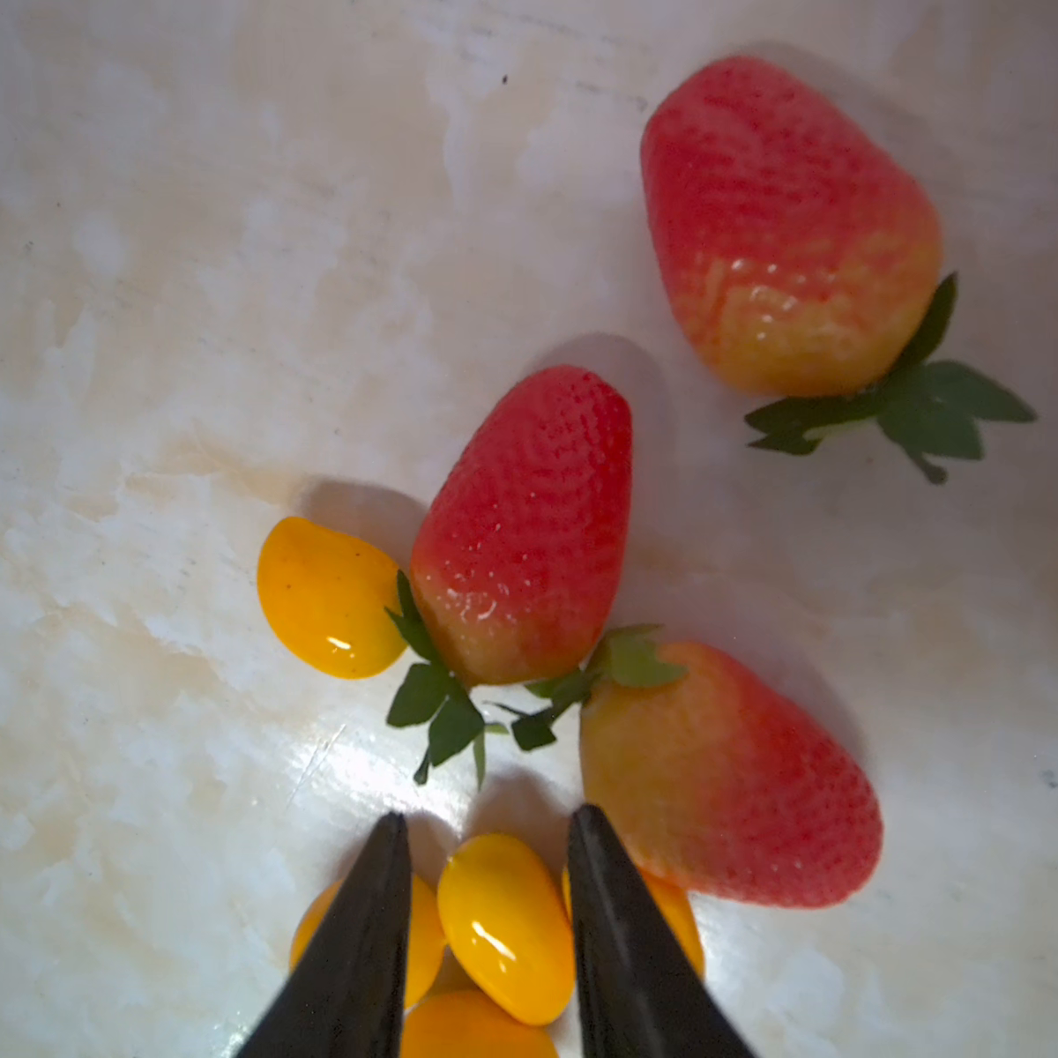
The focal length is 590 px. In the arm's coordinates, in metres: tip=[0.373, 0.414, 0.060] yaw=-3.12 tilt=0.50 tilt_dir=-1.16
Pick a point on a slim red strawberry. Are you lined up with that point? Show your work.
Slim red strawberry: pixel (737, 799)
Spot straight below the gripper: (529, 757)
Offset right in the picture ~ 0.040 m
Offset up in the picture ~ 0.004 m
Picture right, in the arm's axes = (cos(yaw), sin(yaw)) = (cos(-3.12), sin(-3.12)) = (-1.000, -0.022)
Picture up, in the arm's axes = (-sin(yaw), cos(yaw)) = (0.022, -1.000)
Move = offset right * picture right + offset up * picture up = 0.040 * (-1.000, -0.022) + 0.004 * (0.022, -1.000) = (-0.040, -0.005) m
Goal = tip + move = (0.373, 0.414) + (-0.040, -0.005) = (0.333, 0.409) m
Length of the move = sqrt((-0.040)**2 + (-0.005)**2) = 0.040 m
Lined up (within 0.02 m)? 0.040 >= 0.02, so no
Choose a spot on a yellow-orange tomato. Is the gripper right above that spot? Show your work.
Yellow-orange tomato: pixel (326, 578)
Spot straight below the gripper: (529, 757)
Offset right in the picture ~ -0.040 m
Offset up in the picture ~ 0.037 m
Picture right, in the arm's axes = (cos(yaw), sin(yaw)) = (cos(-3.12), sin(-3.12)) = (-1.000, -0.022)
Picture up, in the arm's axes = (-sin(yaw), cos(yaw)) = (0.022, -1.000)
Move = offset right * picture right + offset up * picture up = -0.040 * (-1.000, -0.022) + 0.037 * (0.022, -1.000) = (0.041, -0.036) m
Goal = tip + move = (0.373, 0.414) + (0.041, -0.036) = (0.414, 0.378) m
Length of the move = sqrt(0.041**2 + (-0.036)**2) = 0.055 m
Lined up (within 0.02 m)? 0.055 >= 0.02, so no
